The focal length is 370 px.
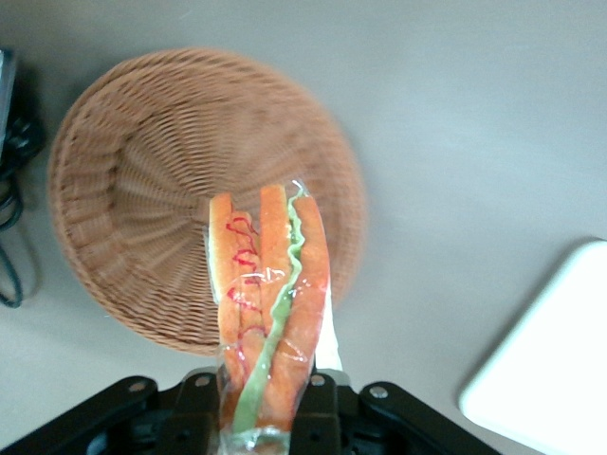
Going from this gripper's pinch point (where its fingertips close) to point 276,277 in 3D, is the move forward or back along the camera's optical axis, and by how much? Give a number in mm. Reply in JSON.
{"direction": "back", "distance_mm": 28}

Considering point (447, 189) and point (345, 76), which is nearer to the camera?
point (345, 76)

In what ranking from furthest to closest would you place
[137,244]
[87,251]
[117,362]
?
[117,362]
[137,244]
[87,251]

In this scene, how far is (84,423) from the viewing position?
0.311 feet

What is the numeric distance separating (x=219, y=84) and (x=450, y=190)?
246mm

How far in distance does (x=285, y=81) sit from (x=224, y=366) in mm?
242

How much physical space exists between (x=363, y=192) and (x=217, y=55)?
0.187m

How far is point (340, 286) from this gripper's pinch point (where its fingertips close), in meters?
0.196

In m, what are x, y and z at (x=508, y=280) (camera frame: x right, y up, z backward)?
(0.226, -0.053, -0.407)

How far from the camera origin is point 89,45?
34.6cm

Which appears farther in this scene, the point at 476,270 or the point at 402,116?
the point at 476,270

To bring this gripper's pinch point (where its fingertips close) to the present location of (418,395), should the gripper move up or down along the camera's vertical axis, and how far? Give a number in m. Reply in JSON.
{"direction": "down", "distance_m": 0.155}

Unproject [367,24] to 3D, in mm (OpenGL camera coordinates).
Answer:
(56, 189, -332)

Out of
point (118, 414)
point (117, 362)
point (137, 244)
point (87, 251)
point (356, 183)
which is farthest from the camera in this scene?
point (117, 362)

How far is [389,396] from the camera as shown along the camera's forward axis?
10.6 cm

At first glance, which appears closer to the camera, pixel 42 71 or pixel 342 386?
pixel 342 386

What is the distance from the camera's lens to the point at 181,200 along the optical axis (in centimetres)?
38.0

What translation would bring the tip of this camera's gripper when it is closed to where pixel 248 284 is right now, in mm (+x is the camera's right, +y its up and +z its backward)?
(-9, 33, 30)

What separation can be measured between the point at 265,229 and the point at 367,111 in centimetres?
24.7

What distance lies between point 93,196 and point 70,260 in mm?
66

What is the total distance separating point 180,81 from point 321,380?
0.292 meters

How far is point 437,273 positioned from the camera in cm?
40.8

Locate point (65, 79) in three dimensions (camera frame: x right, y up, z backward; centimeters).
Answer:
(-23.5, 15.0, -35.7)

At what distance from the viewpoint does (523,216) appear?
38.3 cm

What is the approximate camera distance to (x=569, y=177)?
0.368 metres

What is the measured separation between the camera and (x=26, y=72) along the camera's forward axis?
0.357 metres

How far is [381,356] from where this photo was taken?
0.447 metres
